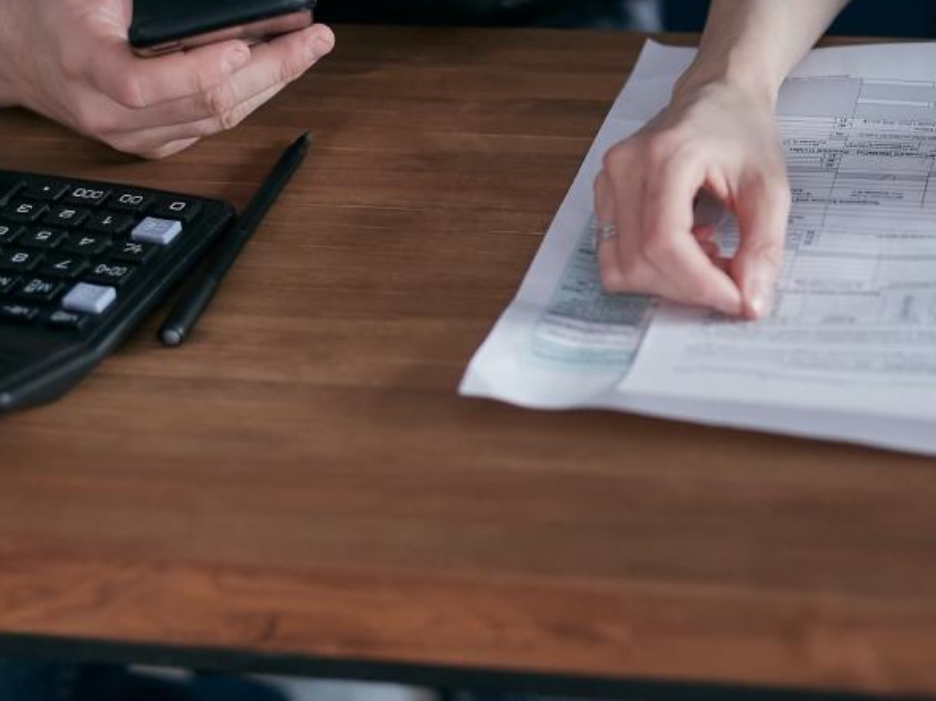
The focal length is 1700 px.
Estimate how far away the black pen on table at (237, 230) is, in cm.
83.5
